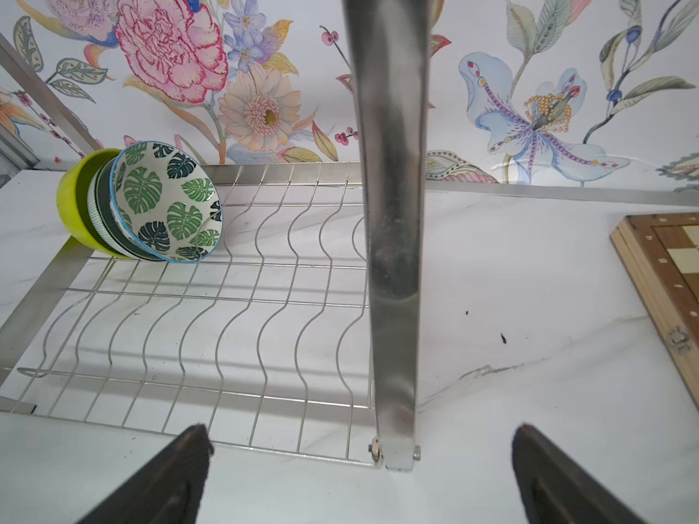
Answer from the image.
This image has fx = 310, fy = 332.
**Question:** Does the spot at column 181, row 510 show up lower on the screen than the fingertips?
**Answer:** Yes.

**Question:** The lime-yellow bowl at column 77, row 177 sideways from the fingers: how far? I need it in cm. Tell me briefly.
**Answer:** Roughly 26.5 centimeters left.

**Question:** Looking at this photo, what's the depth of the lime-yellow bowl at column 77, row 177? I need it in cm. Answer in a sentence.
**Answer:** The camera is 30.1 centimeters from the lime-yellow bowl at column 77, row 177.

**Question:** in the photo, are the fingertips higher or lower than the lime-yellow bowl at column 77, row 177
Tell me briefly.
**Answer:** The fingertips are lower in the photo.

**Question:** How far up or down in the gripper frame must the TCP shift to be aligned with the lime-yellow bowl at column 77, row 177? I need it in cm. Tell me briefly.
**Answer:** 2.3 centimeters up in the tool frame.

